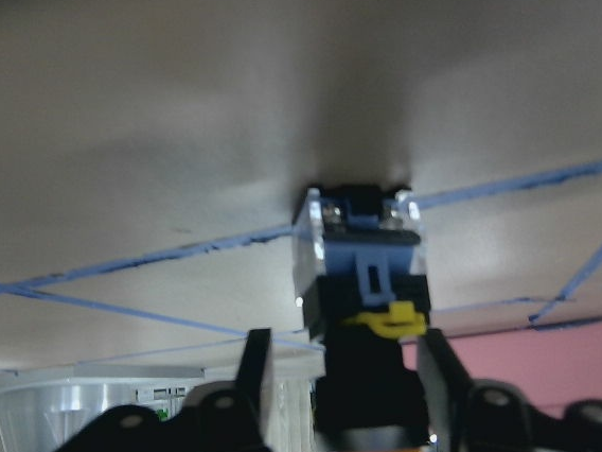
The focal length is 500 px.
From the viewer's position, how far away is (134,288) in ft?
0.74

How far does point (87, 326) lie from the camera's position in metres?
0.31

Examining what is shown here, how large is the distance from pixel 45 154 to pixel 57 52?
0.118 feet

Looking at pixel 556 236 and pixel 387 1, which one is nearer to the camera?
pixel 387 1

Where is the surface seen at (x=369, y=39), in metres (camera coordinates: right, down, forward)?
(0.011, -0.030, 0.081)

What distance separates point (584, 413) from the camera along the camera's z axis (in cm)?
10.0

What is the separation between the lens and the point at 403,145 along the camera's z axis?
0.12 m

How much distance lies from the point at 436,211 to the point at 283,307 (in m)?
0.17

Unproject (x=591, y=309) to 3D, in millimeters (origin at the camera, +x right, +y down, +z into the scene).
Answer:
(277, 79, 465)

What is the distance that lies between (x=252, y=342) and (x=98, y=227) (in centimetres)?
5.9

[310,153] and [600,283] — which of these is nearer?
[310,153]

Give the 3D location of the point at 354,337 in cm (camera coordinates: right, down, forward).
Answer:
(1.4, 2.9, 13.0)

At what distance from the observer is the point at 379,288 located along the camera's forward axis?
128 mm

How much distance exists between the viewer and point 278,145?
112 mm

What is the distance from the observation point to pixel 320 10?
2.90 inches

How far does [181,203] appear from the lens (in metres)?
0.14

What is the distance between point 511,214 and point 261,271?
0.344 ft

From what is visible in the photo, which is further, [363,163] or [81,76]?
[363,163]

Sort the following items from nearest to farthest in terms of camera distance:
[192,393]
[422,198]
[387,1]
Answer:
[387,1] → [192,393] → [422,198]

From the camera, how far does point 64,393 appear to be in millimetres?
544

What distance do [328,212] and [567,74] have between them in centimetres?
6.4

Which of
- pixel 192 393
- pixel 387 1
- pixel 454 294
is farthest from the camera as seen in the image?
pixel 454 294

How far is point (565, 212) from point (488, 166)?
64 mm
